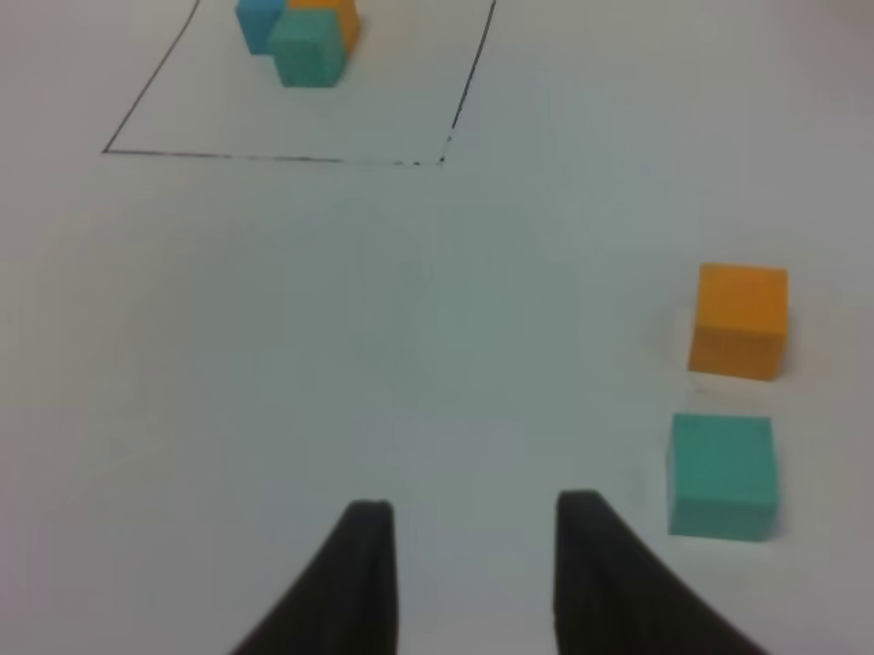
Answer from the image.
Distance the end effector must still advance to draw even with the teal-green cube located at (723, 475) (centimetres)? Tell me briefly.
Roughly 19.2 centimeters ahead of the tips.
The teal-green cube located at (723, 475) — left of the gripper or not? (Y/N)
N
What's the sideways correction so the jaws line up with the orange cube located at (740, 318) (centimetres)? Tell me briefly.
I'd say 14.5 centimeters to the right.
